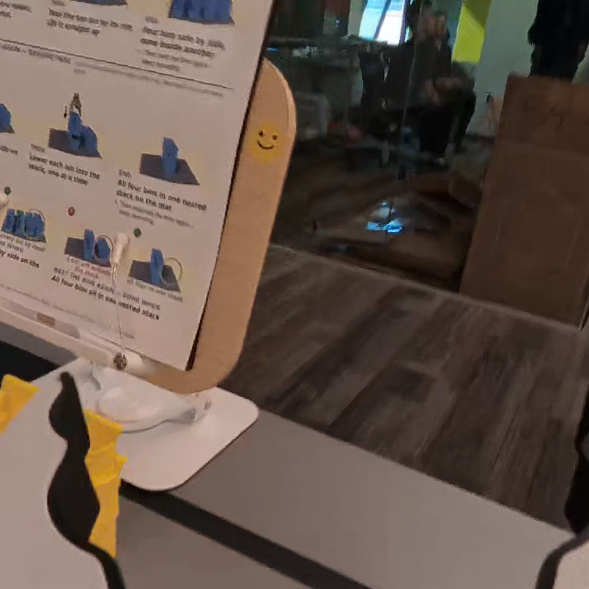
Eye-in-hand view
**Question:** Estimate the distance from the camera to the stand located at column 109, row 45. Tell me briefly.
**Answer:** Roughly 46.5 centimetres.

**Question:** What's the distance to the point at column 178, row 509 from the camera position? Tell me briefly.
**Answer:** Roughly 48.6 centimetres.

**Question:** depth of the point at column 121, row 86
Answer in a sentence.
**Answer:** The point at column 121, row 86 sits about 45.9 centimetres away.

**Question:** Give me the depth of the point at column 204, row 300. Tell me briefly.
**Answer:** Around 42.5 centimetres.

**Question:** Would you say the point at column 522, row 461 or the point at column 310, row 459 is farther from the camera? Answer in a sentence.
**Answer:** The point at column 522, row 461 is the more distant one.

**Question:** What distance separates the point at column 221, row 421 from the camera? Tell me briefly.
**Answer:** 60.0 centimetres.

